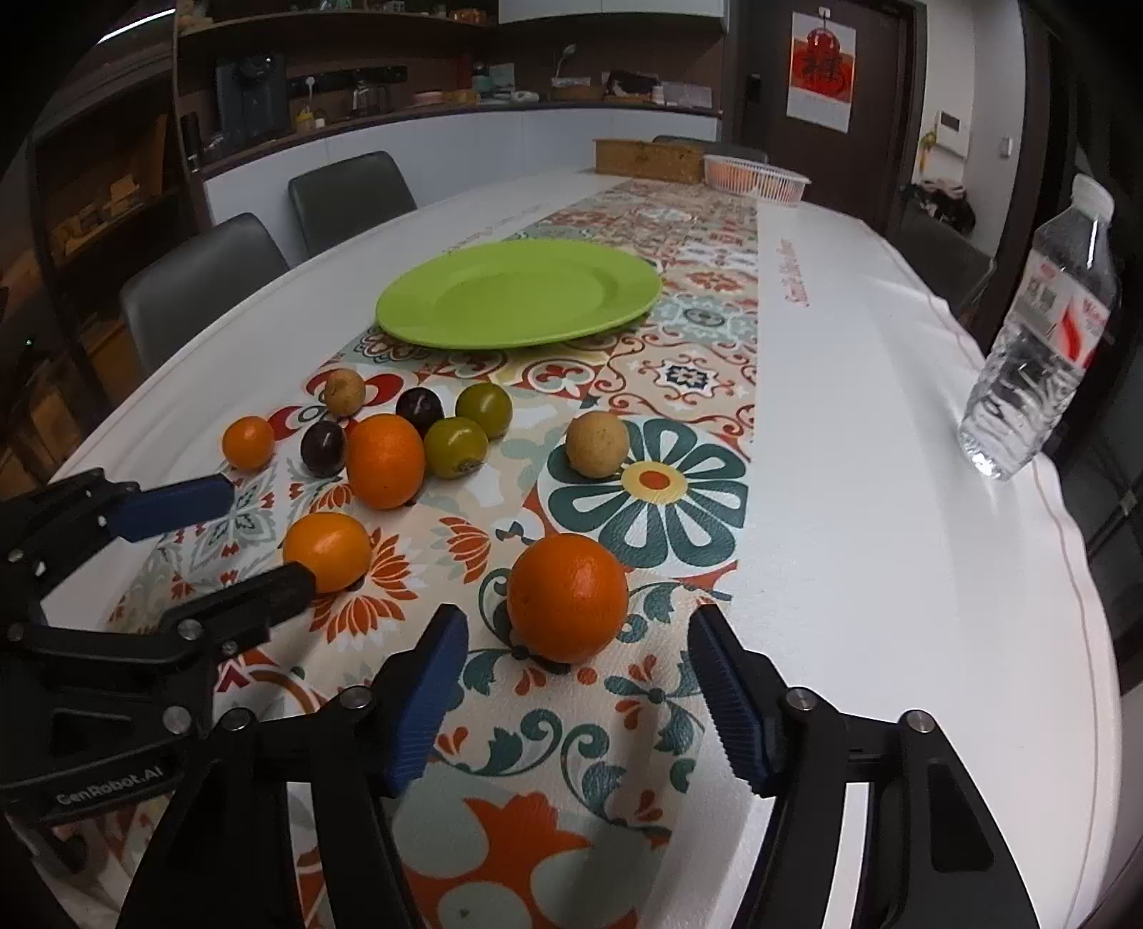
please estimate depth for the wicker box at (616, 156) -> 33 inches
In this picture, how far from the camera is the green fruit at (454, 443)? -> 7 inches
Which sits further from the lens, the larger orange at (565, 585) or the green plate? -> the green plate
